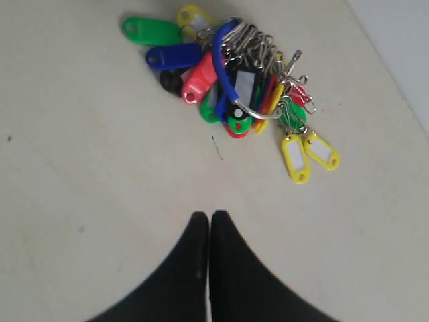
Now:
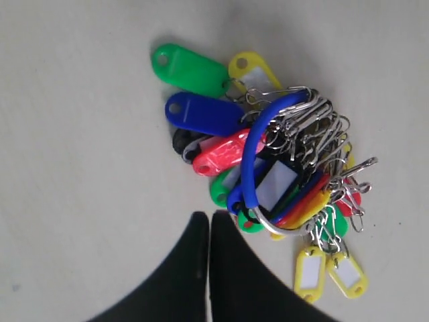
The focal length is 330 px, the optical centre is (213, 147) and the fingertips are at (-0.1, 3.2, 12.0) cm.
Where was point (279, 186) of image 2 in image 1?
[246, 88]
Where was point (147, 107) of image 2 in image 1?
[133, 65]
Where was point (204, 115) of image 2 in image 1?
[175, 55]
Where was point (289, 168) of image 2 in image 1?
[248, 72]
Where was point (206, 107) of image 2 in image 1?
[174, 50]
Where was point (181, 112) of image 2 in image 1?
[159, 59]
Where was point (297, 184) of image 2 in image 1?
[258, 84]
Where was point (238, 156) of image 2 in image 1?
[211, 77]
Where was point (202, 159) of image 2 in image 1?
[187, 88]
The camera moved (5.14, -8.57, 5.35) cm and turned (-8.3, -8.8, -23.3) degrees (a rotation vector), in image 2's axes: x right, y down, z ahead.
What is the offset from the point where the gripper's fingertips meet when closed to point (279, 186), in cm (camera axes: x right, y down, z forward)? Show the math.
Match in image 1: (246, 88)
Lens distortion: small
With the camera's turn undone = (246, 88) rotated by (8.3, 8.8, 23.3) degrees = (332, 65)
Disparity in y = 65 - 186 = -121 px
Pixels from centre = 65 - 147 = -82 px
Depth = (focal length * move down - pixels from centre * move ahead) / disparity = (330 * (-8.57) - (-82) * 5.35) / (-121) = (-2828.1 - (-438.7)) / (-121) = -2389.4 / (-121) = 19.7 cm
Right of the camera = (x - centre x) * depth / focal length = (279 - 213) * 19.7 / 330 = 3.9 cm
Down from the camera = (y - centre y) * depth / focal length = (186 - 147) * 19.7 / 330 = 2.3 cm
Offset = (right, down, depth) - fingertips = (3.9, 2.3, 19.7) - (-0.1, 3.2, 12.0) = (4.0, -0.9, 7.7) cm
If I closed now, would that point be between the fingertips? no
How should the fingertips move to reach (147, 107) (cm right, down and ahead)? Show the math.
Match in image 1: (133, 65)
Lens distortion: small
With the camera's turn undone = (133, 65) rotated by (8.3, 8.8, 23.3) degrees = (231, -1)
Disparity in y = -1 - 107 = -108 px
Pixels from centre = -1 - 147 = -148 px
Depth = (focal length * move down - pixels from centre * move ahead) / disparity = (330 * (-8.57) - (-148) * 5.35) / (-108) = (-2828.1 - (-791.8)) / (-108) = -2036.3 / (-108) = 18.9 cm
Right of the camera = (x - centre x) * depth / focal length = (147 - 213) * 18.9 / 330 = -3.8 cm
Down from the camera = (y - centre y) * depth / focal length = (107 - 147) * 18.9 / 330 = -2.3 cm
Offset = (right, down, depth) - fingertips = (-3.8, -2.3, 18.9) - (-0.1, 3.2, 12.0) = (-3.7, -5.5, 6.9) cm
If I closed now, would that point be between the fingertips? no
